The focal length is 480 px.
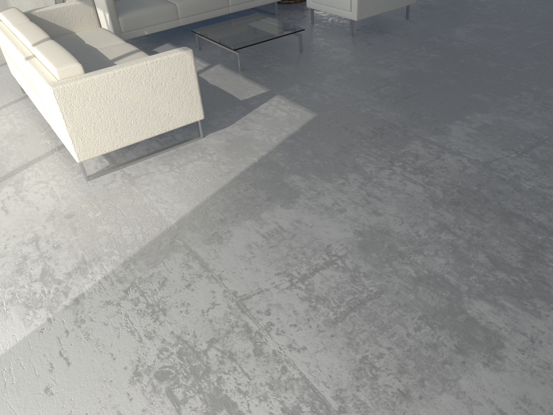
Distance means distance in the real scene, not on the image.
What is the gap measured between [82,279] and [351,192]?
1.37m

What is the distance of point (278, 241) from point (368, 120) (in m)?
1.31

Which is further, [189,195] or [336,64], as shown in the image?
[336,64]

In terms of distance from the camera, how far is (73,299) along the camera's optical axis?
2032mm

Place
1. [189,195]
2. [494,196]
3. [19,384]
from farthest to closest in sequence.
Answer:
1. [189,195]
2. [494,196]
3. [19,384]

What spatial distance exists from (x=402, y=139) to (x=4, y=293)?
7.43 feet

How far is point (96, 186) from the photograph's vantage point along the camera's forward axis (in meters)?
2.73

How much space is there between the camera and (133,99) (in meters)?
2.66

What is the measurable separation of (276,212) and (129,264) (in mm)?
751

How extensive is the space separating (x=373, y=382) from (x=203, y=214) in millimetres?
1216

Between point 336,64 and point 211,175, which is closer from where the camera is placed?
point 211,175

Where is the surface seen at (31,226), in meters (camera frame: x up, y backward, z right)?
(-0.10, -2.47, -1.26)

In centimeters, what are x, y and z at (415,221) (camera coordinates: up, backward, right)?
(-7, -228, 66)

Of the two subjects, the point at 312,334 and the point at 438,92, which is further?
the point at 438,92

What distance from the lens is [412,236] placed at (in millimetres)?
2198

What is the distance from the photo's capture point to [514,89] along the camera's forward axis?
11.0ft

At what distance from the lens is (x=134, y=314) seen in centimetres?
194

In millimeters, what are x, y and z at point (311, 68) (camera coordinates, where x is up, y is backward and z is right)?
(1143, -3953, 288)

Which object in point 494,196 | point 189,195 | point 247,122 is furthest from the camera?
point 247,122

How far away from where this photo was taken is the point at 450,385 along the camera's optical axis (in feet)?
5.22

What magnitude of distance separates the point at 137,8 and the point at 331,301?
370 centimetres

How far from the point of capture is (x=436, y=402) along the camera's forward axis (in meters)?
1.55

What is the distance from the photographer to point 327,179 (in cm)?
263
